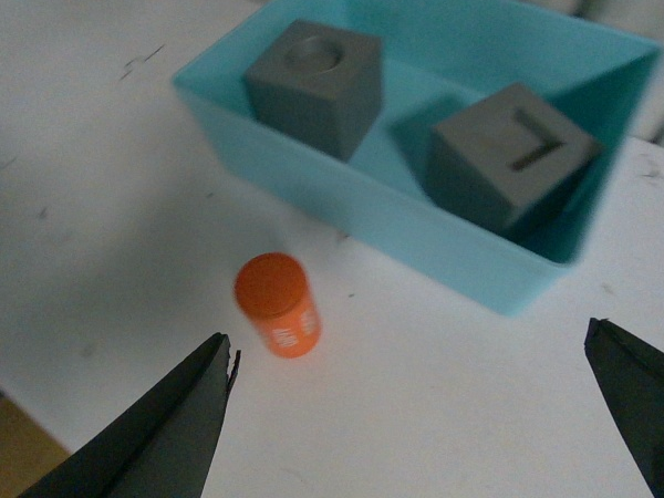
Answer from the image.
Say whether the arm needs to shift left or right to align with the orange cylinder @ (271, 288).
Left.
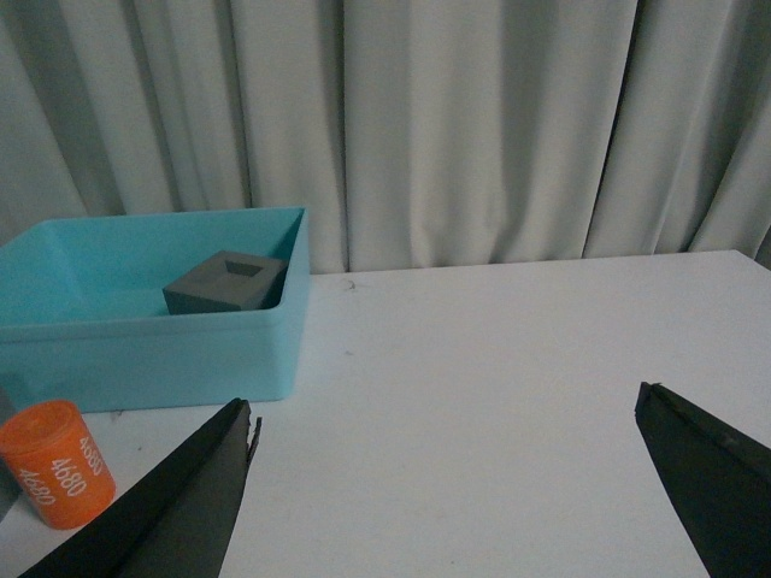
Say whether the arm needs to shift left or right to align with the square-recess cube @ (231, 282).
Left.
